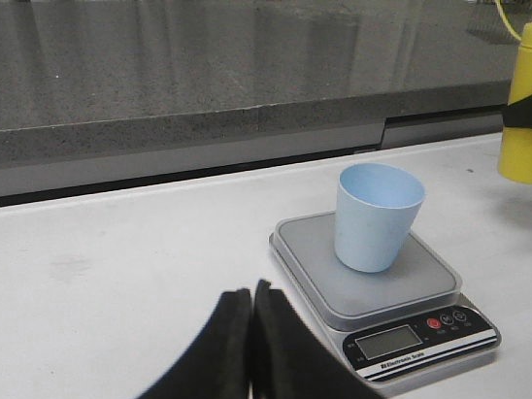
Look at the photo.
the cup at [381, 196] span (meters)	0.101
